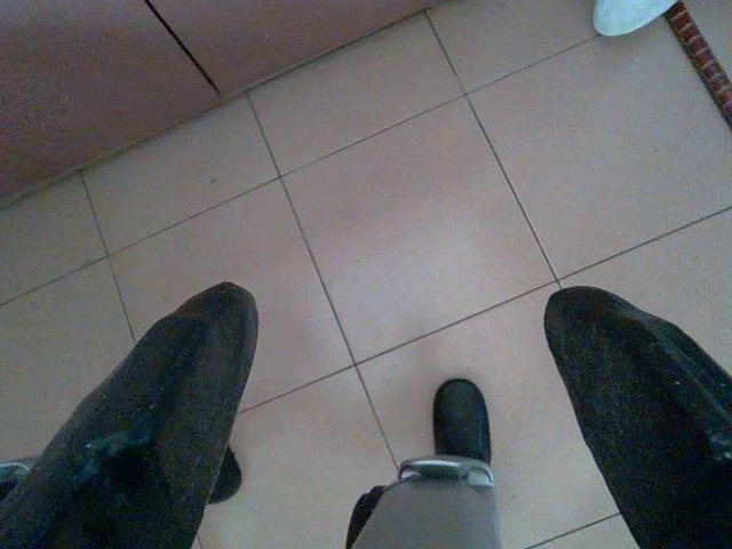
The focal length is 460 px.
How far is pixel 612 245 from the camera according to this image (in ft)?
2.075

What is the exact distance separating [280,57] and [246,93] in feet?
0.325

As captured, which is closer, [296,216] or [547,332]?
[547,332]

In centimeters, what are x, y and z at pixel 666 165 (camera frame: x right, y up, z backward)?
(42.5, 14.6, -64.0)

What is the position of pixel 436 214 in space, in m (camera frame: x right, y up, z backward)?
(0.103, 0.079, -0.666)

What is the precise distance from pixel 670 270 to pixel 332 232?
475mm

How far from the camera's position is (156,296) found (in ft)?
2.245

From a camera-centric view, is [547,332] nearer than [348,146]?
Yes

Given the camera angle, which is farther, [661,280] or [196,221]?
[196,221]

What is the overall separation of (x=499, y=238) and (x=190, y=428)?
0.628 m

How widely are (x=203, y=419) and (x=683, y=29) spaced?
836mm

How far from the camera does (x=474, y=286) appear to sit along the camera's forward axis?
2.127ft

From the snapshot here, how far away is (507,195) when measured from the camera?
0.660 meters

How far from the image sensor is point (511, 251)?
64.9 centimetres

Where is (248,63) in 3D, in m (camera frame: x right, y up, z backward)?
(-0.162, 0.284, -0.629)

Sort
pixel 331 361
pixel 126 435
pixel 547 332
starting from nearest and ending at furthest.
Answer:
pixel 126 435, pixel 547 332, pixel 331 361

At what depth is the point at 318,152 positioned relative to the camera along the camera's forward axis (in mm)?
694

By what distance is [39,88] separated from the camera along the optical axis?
52.4 centimetres

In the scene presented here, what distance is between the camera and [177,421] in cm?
6.4

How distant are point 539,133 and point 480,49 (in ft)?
0.521

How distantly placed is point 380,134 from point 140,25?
337mm

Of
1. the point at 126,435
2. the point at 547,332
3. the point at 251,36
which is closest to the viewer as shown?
the point at 126,435

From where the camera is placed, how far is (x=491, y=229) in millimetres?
656
